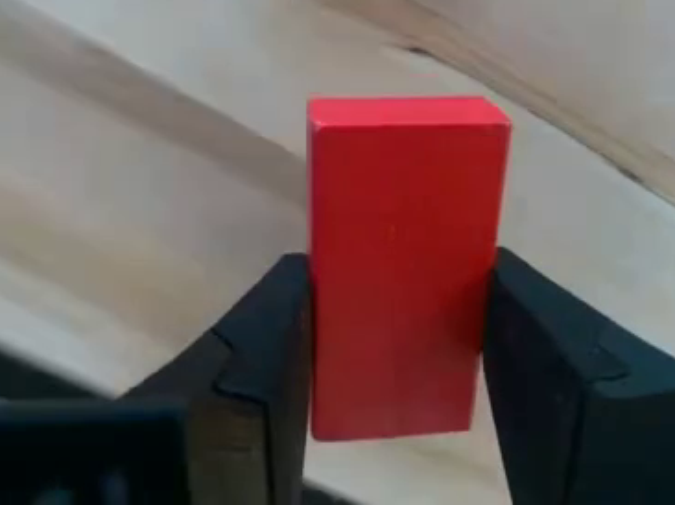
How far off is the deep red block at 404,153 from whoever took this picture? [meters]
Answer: About 0.09 m from the camera.
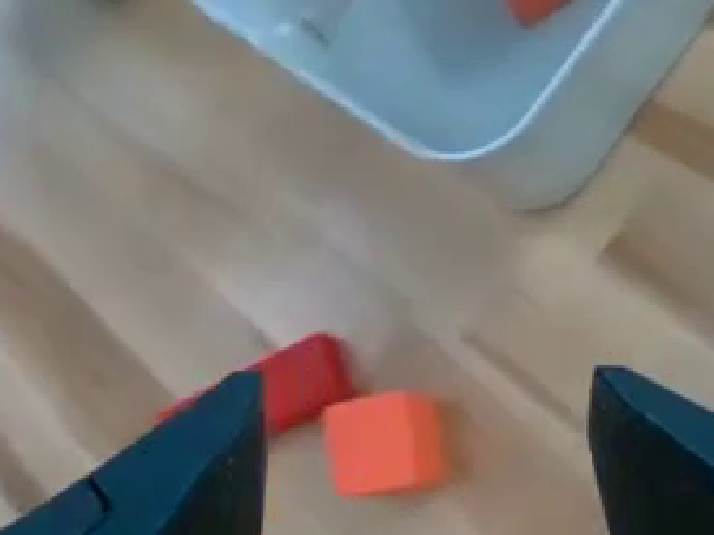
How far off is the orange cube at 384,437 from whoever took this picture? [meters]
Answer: About 0.27 m from the camera.
